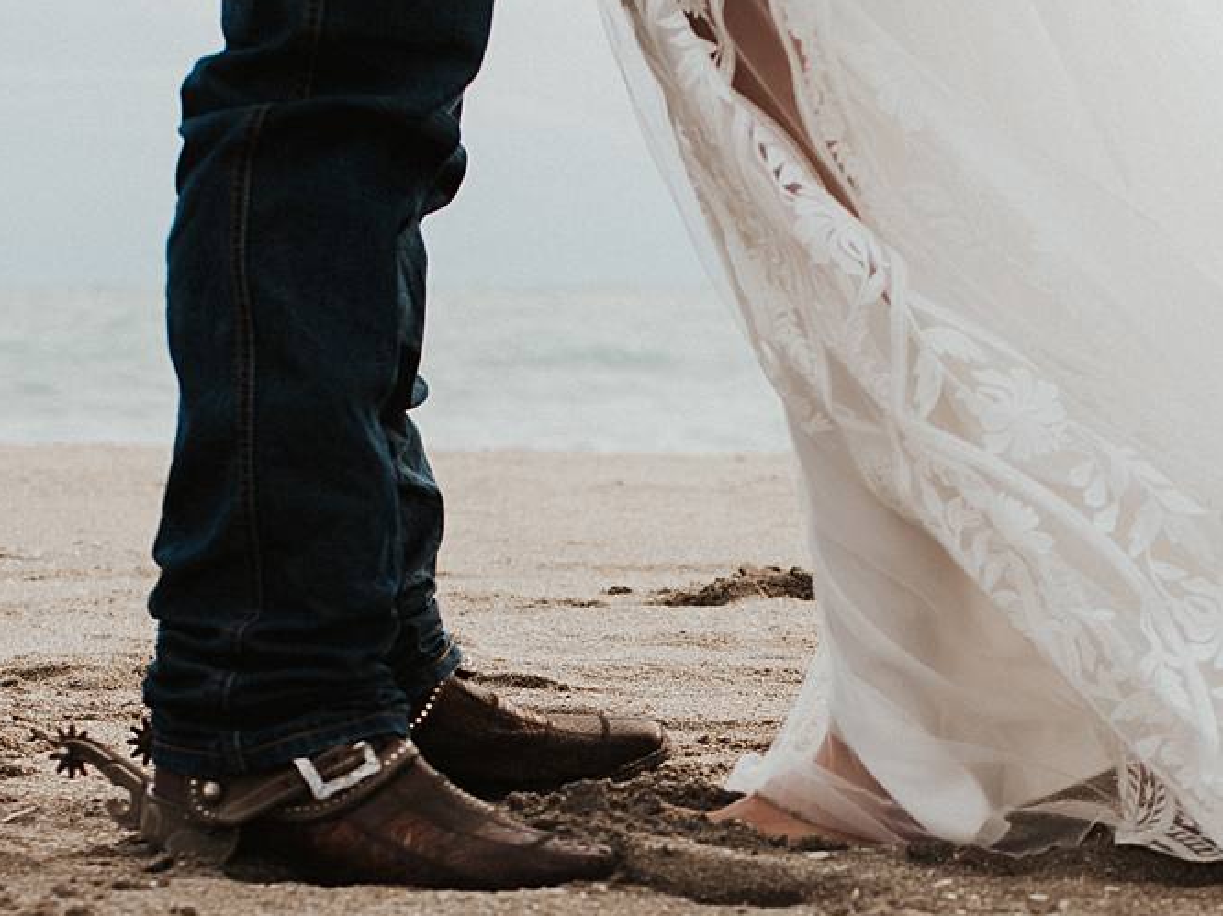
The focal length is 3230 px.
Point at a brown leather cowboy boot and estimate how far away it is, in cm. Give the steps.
Position in the image: (336, 819)
Opposite edges: (56, 764), (617, 863)
Apparent size = sqrt((617 - 56)^2 + (863 - 764)^2) = 570 px
Physical size: about 35.0 cm
Depth = focal length * physical size / apparent size = 3230 * 35.0 / 570 = 198.3 cm
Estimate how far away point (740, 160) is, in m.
2.030
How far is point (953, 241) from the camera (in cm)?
199.7
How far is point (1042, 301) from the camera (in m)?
1.982
